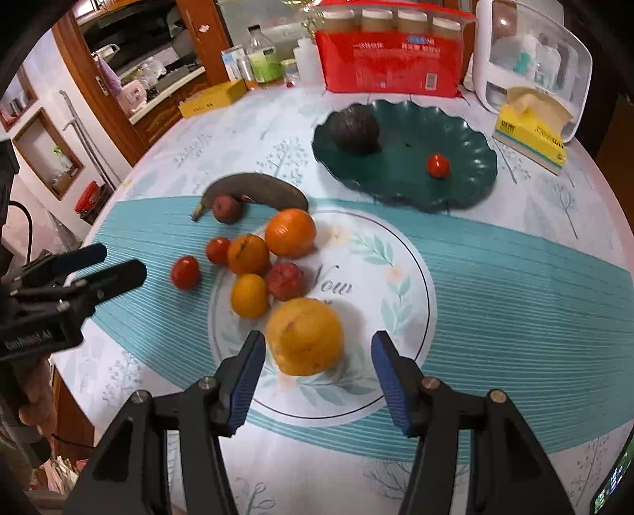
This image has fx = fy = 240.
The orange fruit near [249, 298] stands 2.7 centimeters high.
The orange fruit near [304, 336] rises 5.1 centimeters from the tabletop.
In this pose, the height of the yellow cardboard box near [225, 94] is 4.7 centimeters.
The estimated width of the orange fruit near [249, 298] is 3.0 centimeters.
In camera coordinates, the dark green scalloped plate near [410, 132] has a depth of 28.4 centimeters.
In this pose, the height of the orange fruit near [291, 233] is 4.0 centimeters.
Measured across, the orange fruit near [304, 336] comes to 4.8 centimeters.
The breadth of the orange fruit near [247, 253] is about 3.7 centimeters.
